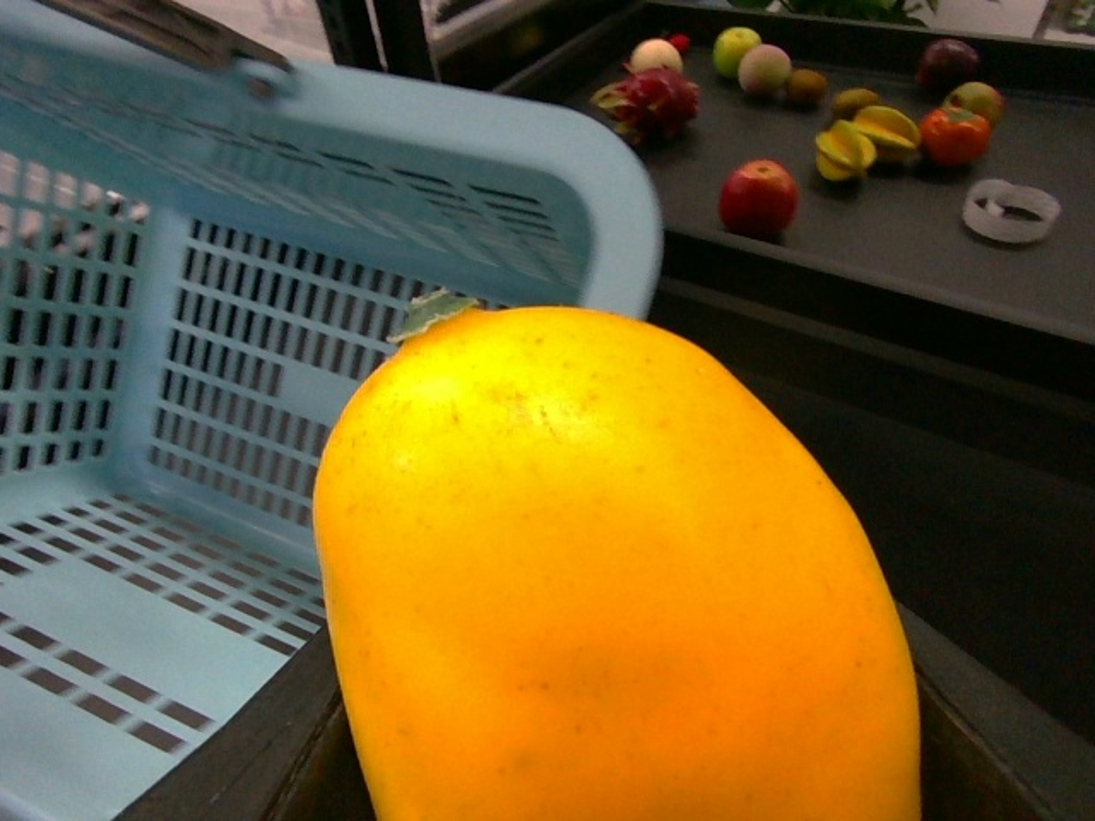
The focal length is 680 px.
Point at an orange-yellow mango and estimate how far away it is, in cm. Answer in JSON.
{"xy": [615, 584], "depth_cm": 6.0}
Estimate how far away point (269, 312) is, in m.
0.427
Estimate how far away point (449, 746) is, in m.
0.059
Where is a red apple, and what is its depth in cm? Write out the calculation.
Pixel: (757, 199)
Endpoints: (723, 188), (795, 208)
Size in the image = √((795 - 723)² + (208 - 188)²) = 75 px
Real size ≈ 9.4 cm
Distance from the camera = focal length × real size / size in the image = 680 × 9.4 / 75 = 85.2 cm
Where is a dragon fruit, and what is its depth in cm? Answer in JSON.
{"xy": [645, 101], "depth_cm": 102.6}
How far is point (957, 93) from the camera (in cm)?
97.8
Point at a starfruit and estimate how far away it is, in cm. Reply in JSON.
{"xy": [864, 141], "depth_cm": 94.2}
